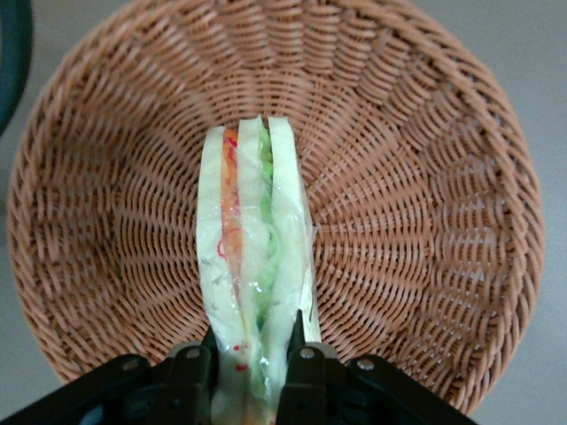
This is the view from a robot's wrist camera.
Could you estimate how far the sandwich seen at (252, 283) is from the camera in cm?
13.6 cm.
What's the range from the camera to the spot at pixel (377, 181) in cm?
21.1 cm.
Of the two, the spot at pixel (510, 142) and the spot at pixel (429, 259), which one is farther back?
The spot at pixel (429, 259).
For this image, determine the depth of the spot at pixel (276, 158). Measure in cm.
16.3 cm.
